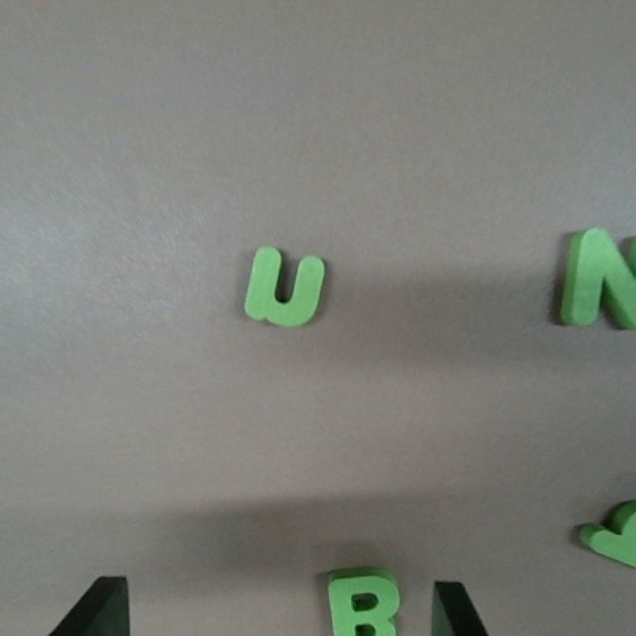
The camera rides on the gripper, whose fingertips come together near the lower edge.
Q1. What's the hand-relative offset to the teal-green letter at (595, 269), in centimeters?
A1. 10.1 cm right; 9.7 cm up; 4.4 cm forward

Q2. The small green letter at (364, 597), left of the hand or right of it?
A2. right

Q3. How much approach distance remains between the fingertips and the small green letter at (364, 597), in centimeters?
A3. 5.8 cm

